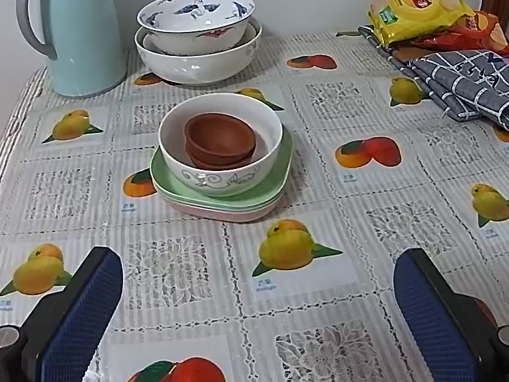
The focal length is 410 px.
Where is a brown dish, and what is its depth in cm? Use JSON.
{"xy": [215, 128], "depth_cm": 43.1}
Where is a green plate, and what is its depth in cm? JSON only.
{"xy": [166, 182], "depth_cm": 40.2}
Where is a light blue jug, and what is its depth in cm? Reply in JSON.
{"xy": [82, 49], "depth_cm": 55.2}
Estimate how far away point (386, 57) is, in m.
0.69
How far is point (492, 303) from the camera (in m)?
0.32
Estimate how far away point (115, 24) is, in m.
0.59
